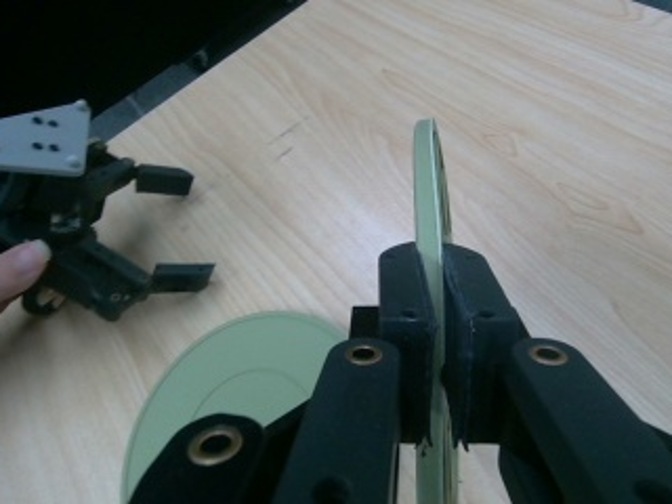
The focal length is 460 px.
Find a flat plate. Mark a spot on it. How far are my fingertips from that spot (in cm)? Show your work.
Where the fingertips would meet: at (423, 278), depth ≈ 11.2 cm
Flat plate: at (242, 383), depth ≈ 27.3 cm
Ahead = object depth - fingertip depth = 27.3 - 11.2 = 16.1 cm
Right of the fingertips ≈ -9.6 cm
Down from the fingertips ≈ 7.2 cm
Straight-line distance = sqrt(ahead^2 + right^2 + down^2) = sqrt(16.1^2 + (-9.6)^2 + 7.2^2) = 20.1 cm
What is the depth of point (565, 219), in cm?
29.3
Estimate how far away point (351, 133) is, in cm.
37.3
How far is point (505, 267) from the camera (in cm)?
28.5
